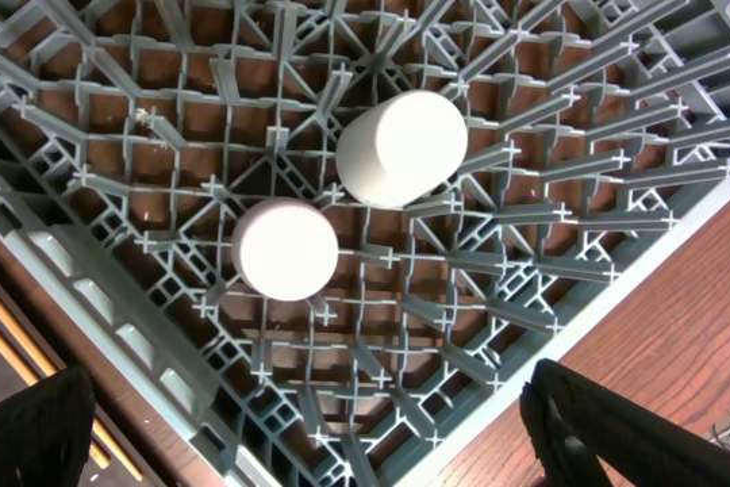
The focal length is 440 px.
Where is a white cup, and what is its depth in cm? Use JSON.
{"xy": [403, 142], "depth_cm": 25.8}
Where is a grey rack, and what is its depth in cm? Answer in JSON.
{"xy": [607, 126], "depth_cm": 35.3}
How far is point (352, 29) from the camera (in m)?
0.348
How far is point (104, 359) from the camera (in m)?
0.350
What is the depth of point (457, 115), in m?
0.259
